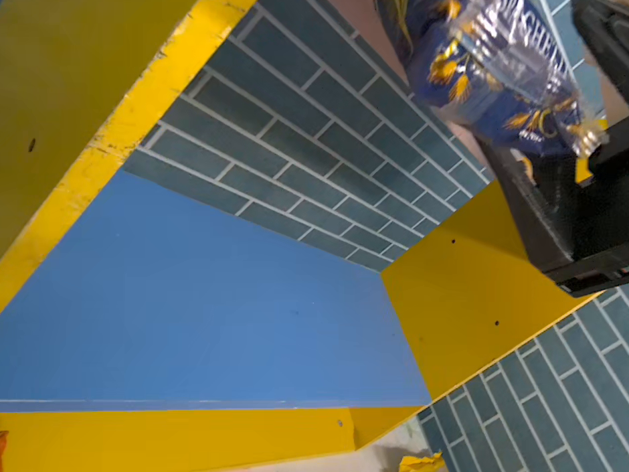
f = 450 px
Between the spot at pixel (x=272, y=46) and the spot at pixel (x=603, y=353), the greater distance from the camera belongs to the spot at pixel (x=603, y=353).
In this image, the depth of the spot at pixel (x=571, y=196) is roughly 16.5 cm.
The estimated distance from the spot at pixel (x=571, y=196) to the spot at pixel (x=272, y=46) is 40.7 cm.
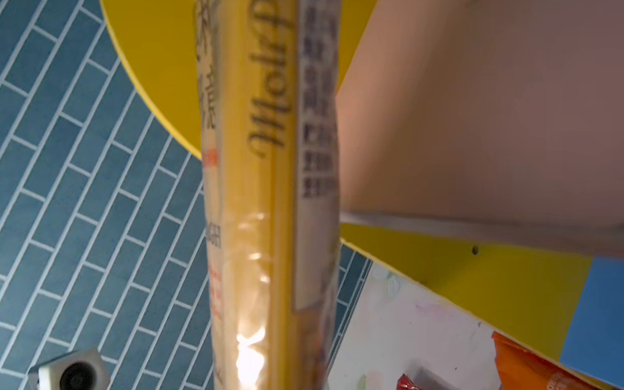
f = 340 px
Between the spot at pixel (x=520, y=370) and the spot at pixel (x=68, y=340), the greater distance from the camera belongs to the spot at pixel (x=68, y=340).
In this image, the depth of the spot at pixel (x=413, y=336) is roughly 56.6 cm.
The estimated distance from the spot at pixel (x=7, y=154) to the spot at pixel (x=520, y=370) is 69.9 cm.
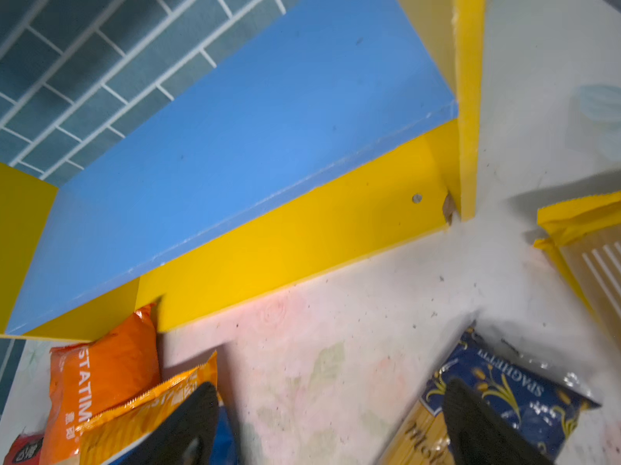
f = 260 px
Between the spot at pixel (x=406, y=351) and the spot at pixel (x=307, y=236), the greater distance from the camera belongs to the spot at pixel (x=307, y=236).
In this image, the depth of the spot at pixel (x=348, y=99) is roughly 17.9 cm.
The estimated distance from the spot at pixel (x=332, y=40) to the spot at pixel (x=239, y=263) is 26.3 cm.
